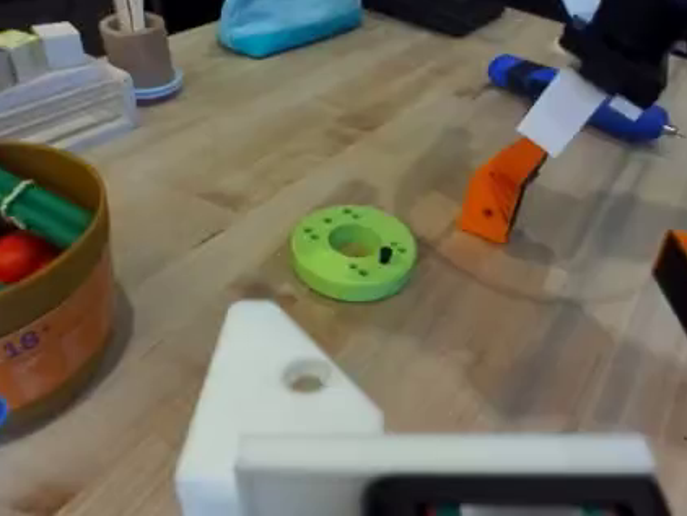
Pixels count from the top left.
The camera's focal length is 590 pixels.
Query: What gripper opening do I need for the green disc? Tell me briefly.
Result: The green disc is approximately 8.6 cm in width.
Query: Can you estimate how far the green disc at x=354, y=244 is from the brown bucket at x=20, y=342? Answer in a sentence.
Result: The direct distance between the brown bucket at x=20, y=342 and the green disc at x=354, y=244 works out to 22.8 cm.
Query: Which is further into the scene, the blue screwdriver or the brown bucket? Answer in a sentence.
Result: In this photo, of the blue screwdriver and the brown bucket, the more distant one is the blue screwdriver.
